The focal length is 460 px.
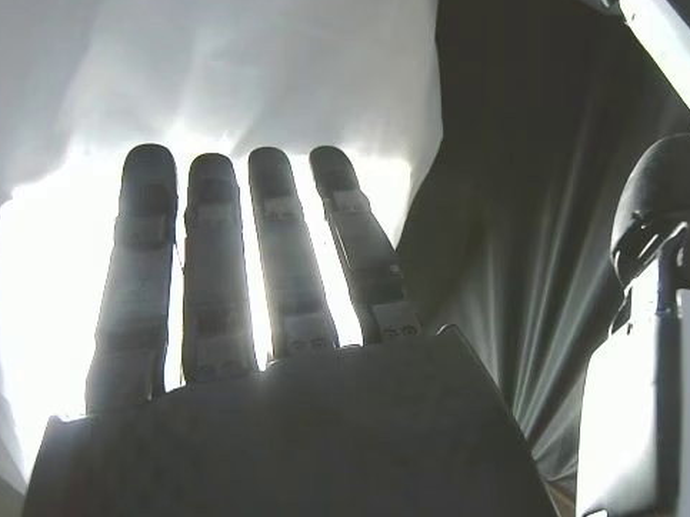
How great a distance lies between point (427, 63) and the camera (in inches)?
31.90

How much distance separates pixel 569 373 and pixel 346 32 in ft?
2.620

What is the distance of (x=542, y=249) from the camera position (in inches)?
40.96

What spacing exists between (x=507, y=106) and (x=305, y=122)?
0.659 meters

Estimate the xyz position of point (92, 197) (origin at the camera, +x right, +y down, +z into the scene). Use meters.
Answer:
(-0.258, -0.062, 0.491)

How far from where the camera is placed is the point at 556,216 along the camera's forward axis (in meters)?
1.041

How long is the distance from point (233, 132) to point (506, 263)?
75.8 centimetres

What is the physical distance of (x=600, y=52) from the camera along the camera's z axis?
101.5 centimetres

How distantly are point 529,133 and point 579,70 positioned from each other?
181 mm

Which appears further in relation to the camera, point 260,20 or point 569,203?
point 569,203

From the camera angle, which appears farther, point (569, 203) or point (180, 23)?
point (569, 203)

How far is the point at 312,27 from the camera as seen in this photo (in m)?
0.588

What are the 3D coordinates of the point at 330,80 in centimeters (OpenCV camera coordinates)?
(-1.8, -24.9, 65.1)

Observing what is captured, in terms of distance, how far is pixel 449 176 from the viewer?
3.752 feet

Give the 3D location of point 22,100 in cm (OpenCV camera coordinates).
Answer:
(-27.9, -13.7, 41.8)

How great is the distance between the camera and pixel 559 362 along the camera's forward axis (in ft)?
3.107

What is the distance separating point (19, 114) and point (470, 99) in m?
0.871

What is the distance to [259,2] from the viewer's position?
1.721 ft

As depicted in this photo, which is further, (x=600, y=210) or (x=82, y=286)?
(x=600, y=210)

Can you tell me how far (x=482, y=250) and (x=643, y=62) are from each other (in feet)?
1.857

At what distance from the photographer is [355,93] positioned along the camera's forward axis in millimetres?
696
